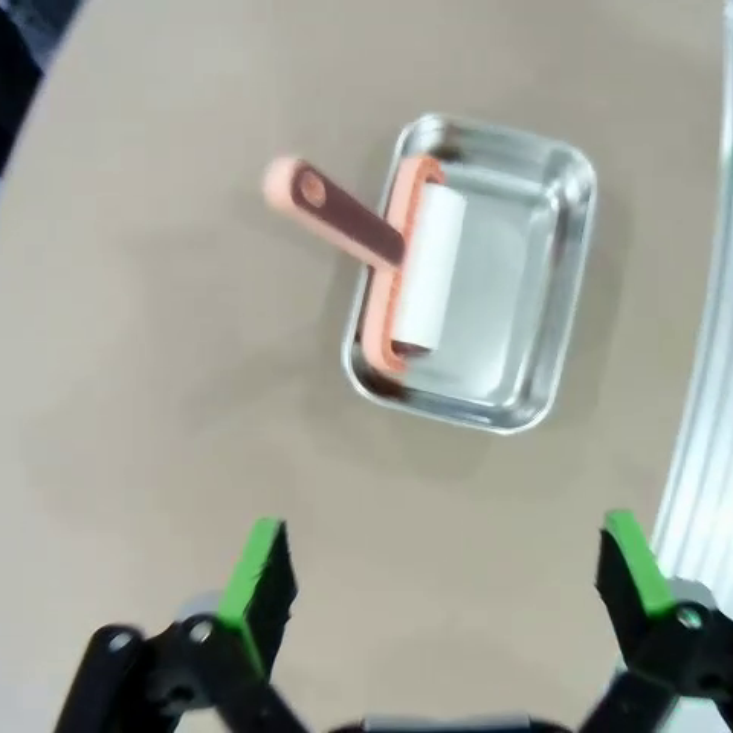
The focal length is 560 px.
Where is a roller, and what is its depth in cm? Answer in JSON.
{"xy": [410, 248], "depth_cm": 32.3}
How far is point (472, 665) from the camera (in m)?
0.378
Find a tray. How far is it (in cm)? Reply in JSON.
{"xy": [490, 377], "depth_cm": 37.7}
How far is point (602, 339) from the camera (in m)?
0.383
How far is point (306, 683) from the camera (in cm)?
37.2
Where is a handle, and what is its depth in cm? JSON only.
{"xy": [301, 191], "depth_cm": 22.1}
